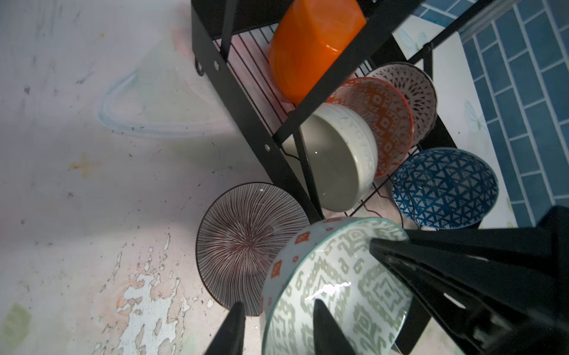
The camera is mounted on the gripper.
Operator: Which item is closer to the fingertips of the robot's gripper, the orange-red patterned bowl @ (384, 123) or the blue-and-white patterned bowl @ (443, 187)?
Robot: The orange-red patterned bowl.
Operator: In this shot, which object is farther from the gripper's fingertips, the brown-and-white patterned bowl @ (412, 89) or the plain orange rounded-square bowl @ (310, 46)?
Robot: The brown-and-white patterned bowl.
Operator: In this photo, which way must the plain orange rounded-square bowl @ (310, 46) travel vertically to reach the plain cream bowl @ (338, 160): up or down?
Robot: Down.
